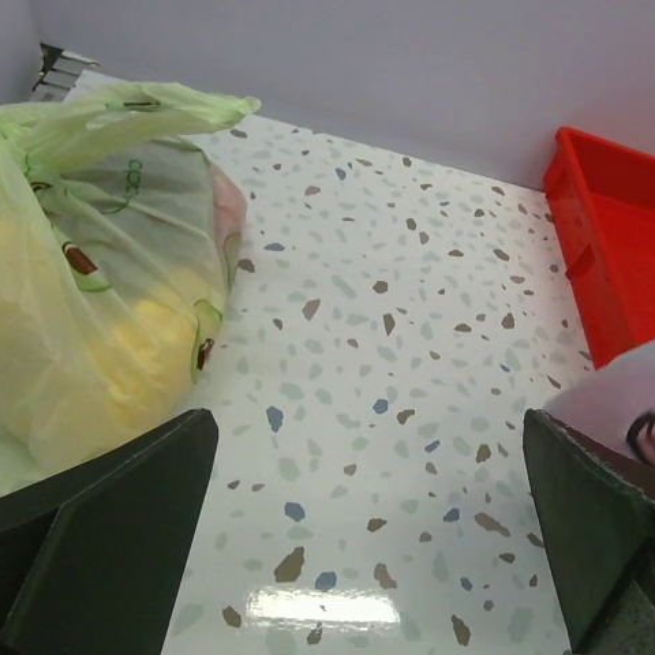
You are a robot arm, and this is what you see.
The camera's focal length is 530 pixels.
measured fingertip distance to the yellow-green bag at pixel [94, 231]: 0.260 m
